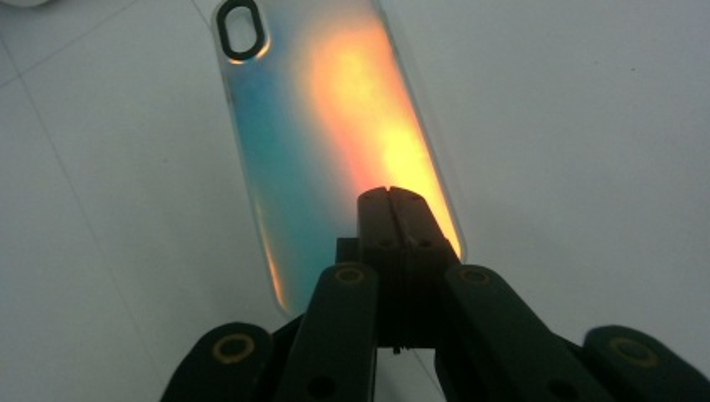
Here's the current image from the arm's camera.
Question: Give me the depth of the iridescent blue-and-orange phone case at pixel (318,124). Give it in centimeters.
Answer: The depth is 15.5 centimeters.

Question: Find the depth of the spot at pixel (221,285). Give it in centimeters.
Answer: Its depth is about 14.8 centimeters.

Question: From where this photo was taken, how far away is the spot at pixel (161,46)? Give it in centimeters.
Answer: That's 17.2 centimeters.

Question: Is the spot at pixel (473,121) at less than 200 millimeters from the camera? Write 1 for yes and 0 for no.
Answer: 1

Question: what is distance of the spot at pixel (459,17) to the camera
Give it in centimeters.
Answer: It's roughly 15.8 centimeters from the lens.

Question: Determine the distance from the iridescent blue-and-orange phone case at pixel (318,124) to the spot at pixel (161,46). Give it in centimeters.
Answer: I get 8.9 centimeters.

